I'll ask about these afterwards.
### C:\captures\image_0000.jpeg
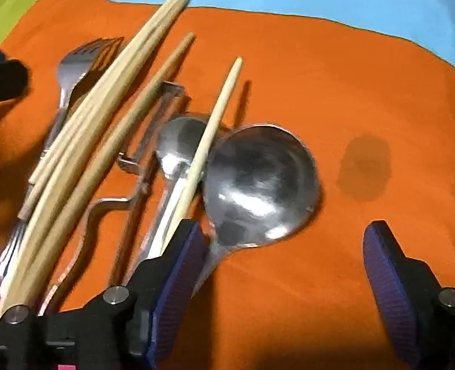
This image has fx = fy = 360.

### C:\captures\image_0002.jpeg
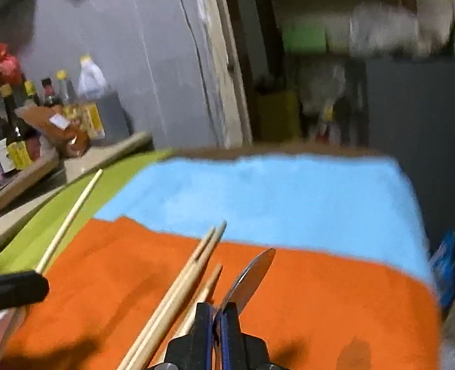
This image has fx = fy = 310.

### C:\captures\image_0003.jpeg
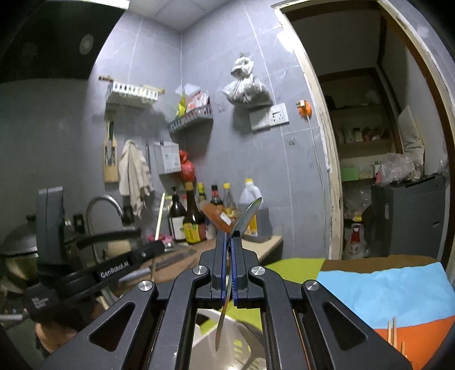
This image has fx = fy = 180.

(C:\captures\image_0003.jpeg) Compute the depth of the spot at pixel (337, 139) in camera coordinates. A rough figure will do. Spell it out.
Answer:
One hundred fifty-three centimetres
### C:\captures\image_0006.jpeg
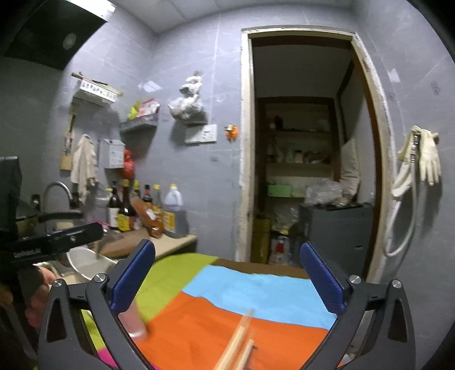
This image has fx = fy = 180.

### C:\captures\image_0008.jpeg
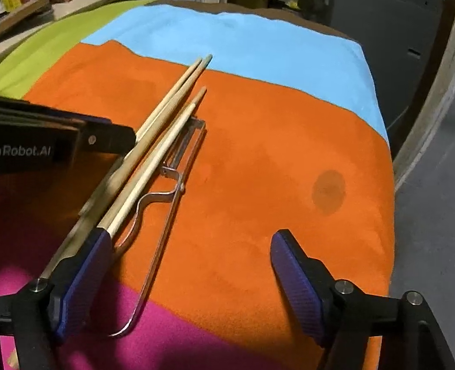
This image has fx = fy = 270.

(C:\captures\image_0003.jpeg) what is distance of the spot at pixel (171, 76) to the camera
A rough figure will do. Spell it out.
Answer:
Ninety-four centimetres
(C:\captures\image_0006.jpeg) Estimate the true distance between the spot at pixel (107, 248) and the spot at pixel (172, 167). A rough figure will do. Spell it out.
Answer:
Fifty-four centimetres
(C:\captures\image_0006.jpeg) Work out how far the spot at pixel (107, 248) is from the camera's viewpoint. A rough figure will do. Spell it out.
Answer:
Forty-nine centimetres
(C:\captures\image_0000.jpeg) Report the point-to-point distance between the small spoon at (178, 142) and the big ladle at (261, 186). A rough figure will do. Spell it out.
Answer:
Four centimetres
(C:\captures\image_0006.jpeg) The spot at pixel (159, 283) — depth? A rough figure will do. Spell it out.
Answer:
Thirty-seven centimetres
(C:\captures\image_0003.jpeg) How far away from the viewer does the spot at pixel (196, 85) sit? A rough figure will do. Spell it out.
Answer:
Ninety-two centimetres
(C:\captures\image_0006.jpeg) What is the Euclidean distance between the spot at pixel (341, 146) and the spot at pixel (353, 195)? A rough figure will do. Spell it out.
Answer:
Seventy-three centimetres
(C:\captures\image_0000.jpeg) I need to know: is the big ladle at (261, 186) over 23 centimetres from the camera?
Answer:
No
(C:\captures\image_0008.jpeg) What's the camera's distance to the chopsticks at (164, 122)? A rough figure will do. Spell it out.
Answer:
Eighteen centimetres
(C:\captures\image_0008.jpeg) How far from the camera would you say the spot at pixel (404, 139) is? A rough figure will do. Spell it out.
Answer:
Seventy-seven centimetres
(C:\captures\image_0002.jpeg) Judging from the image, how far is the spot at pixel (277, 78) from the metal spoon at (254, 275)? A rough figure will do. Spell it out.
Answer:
One hundred eighty-four centimetres
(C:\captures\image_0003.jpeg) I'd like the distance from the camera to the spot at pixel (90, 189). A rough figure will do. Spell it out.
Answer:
Fifty-seven centimetres
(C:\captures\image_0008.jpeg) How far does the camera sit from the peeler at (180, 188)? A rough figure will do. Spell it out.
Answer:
Fifteen centimetres
